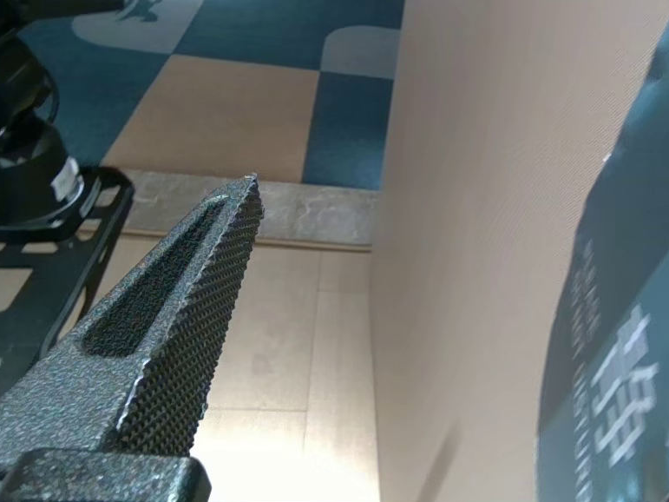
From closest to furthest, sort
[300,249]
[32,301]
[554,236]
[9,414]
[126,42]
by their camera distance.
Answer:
[9,414]
[554,236]
[32,301]
[300,249]
[126,42]

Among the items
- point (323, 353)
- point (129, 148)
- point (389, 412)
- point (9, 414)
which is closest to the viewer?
point (9, 414)

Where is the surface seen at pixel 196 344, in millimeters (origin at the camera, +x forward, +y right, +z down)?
(90, -21, 14)

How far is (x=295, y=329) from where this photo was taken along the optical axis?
1.28 metres

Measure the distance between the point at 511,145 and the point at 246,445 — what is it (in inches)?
35.32

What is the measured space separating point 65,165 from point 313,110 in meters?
1.52

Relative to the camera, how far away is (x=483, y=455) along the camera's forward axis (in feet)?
1.22

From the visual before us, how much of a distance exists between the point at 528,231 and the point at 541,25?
116mm

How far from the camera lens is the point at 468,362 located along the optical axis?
0.42 m

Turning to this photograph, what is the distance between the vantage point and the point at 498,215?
35.9 centimetres

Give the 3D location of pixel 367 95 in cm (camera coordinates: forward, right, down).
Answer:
(214.3, 13.0, -60.2)

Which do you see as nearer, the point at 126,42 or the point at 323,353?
the point at 323,353

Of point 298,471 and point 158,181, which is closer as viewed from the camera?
point 298,471

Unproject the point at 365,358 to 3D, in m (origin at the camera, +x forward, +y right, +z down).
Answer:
(1.196, 0.069, 0.228)

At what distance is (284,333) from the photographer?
4.175 ft

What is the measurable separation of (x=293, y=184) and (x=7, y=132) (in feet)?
3.86

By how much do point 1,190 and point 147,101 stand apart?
1.64m

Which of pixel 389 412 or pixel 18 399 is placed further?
pixel 389 412

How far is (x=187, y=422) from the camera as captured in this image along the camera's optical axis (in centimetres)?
8.7

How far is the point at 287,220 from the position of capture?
1578 mm

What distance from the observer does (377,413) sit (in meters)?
1.09

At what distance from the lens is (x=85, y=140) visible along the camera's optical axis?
1895mm
